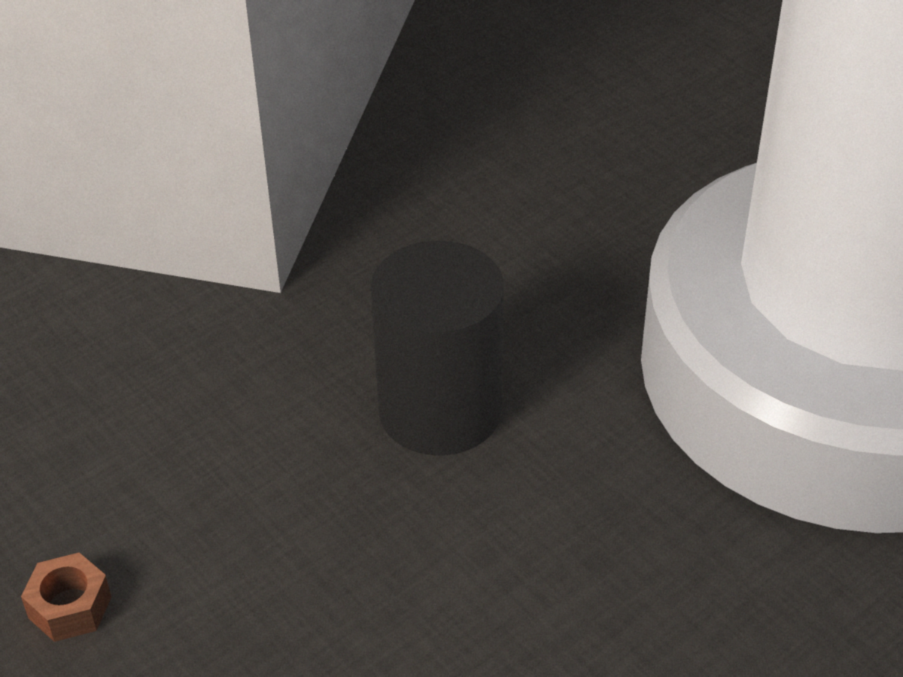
Estimate the true distance between the nut at (59,581) and pixel (218,39).
12.9 cm
Calculate the distance from pixel (208,430) to pixel (98,365).
3.8 cm
Tell me if the nut at (59,581) is nearer to the camera than 90 cm. True or false?
true
Please determine how far apart pixel (13,156) and pixel (685,192) are.
18.5 cm
How far into the scene is pixel (208,430), counting from the camera?
39.6 cm
How distant is pixel (271,152) from pixel (60,407)?
8.3 cm
What margin of depth does pixel (685,192) have over pixel (218,39)?
8.3 cm
